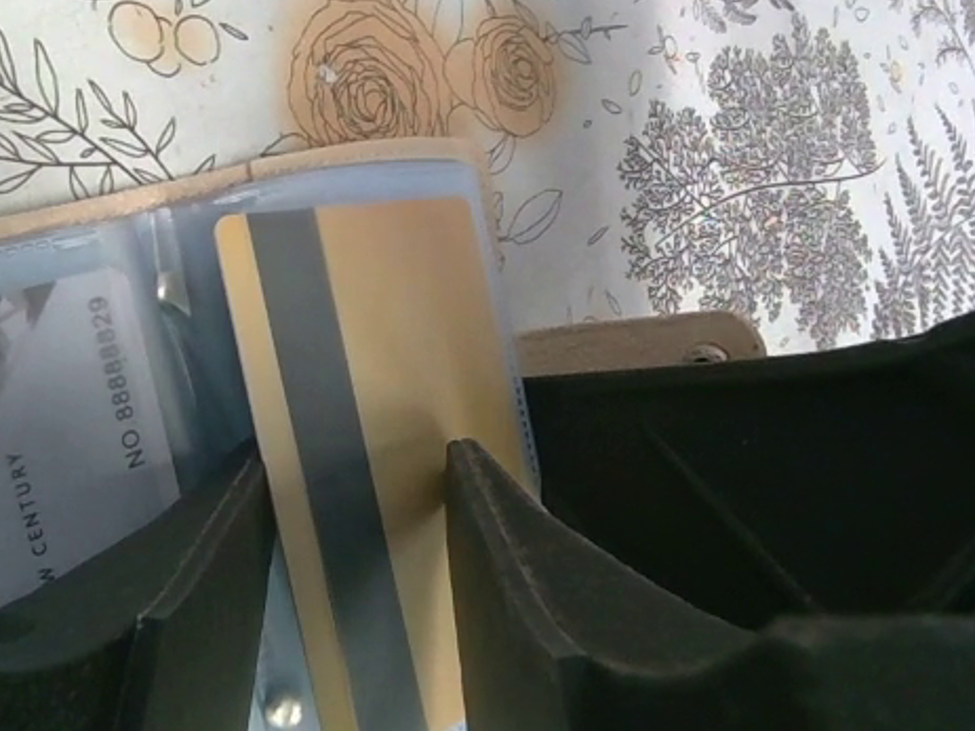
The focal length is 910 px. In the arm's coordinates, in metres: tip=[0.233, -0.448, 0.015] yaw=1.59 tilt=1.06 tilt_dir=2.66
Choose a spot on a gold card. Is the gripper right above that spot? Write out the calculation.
Gold card: pixel (373, 304)
Spot straight below the gripper: (362, 458)
Offset right in the image ≈ -0.002 m
Offset up in the image ≈ 0.026 m
Image right, in the arm's axes = (cos(yaw), sin(yaw)) = (cos(1.59), sin(1.59)) = (-0.019, 1.000)
Image up, in the arm's axes = (-sin(yaw), cos(yaw)) = (-1.000, -0.019)
Move = offset right × image right + offset up × image up = -0.002 × (-0.019, 1.000) + 0.026 × (-1.000, -0.019) = (-0.026, -0.002) m
New position = tip + move = (0.233, -0.448) + (-0.026, -0.002) = (0.207, -0.450) m
Length of the move = √((-0.026)² + (-0.002)²) = 0.026 m
Lined up (within 0.02 m)? 0.026 ≥ 0.02, so no
